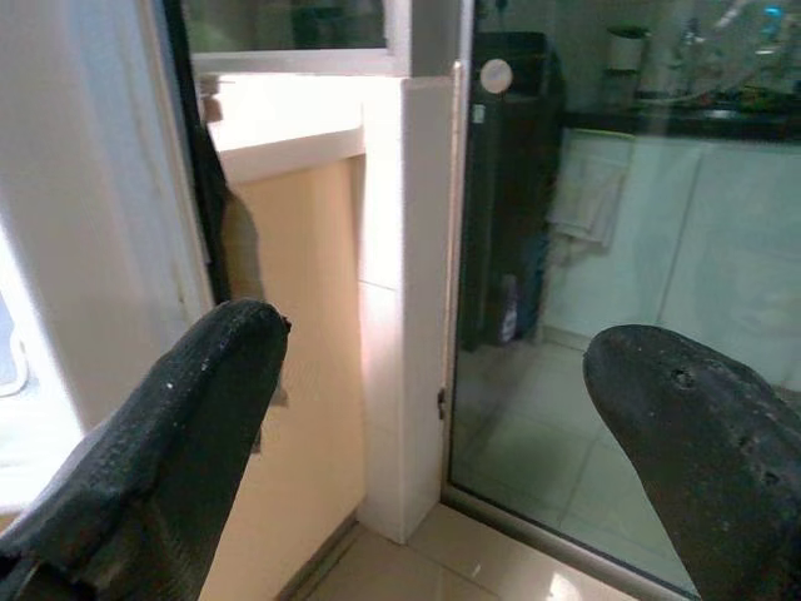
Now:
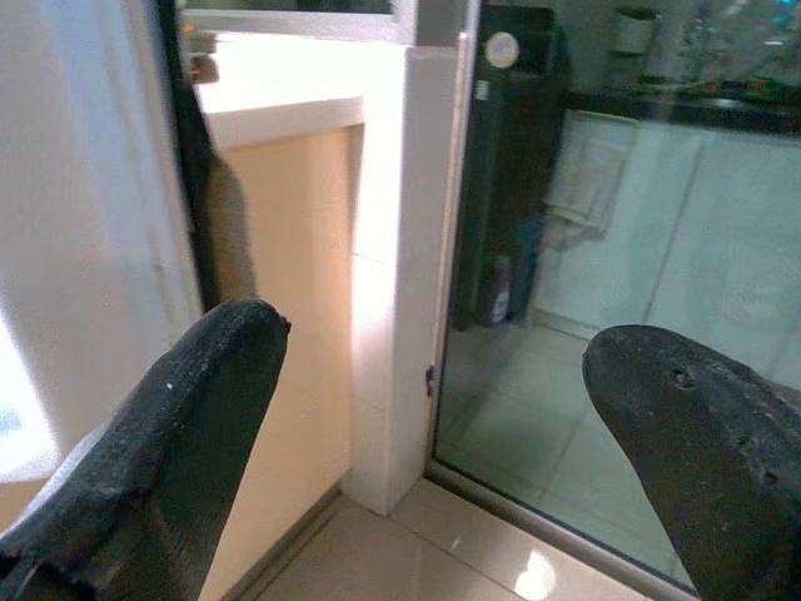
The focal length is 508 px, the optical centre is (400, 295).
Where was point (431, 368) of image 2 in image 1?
[442, 391]
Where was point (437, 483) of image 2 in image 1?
[454, 508]
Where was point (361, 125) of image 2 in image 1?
[362, 156]
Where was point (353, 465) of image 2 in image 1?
[368, 493]
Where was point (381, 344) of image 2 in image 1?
[391, 369]
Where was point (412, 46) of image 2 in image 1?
[408, 78]
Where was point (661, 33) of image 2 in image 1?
[652, 49]
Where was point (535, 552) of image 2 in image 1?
[557, 576]
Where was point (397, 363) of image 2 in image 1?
[408, 388]
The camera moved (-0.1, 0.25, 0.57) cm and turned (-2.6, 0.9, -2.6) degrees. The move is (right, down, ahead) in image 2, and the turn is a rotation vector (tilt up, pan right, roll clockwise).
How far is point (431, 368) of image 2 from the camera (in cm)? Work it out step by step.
Match in image 1: (442, 391)
Lens distortion: small
With the camera's turn undone = (442, 391) rotated by (2.6, -0.9, 2.6) degrees = (430, 369)
Disparity in x = 430 - 431 = -1 px, too small to triangulate
Estimated depth: about 93.2 cm
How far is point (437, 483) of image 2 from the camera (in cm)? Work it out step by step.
Match in image 1: (454, 508)
Lens distortion: small
With the camera's turn undone = (454, 508) rotated by (2.6, -0.9, 2.6) degrees = (436, 483)
Disparity in x = 436 - 437 = -1 px, too small to triangulate
Estimated depth: about 102.7 cm
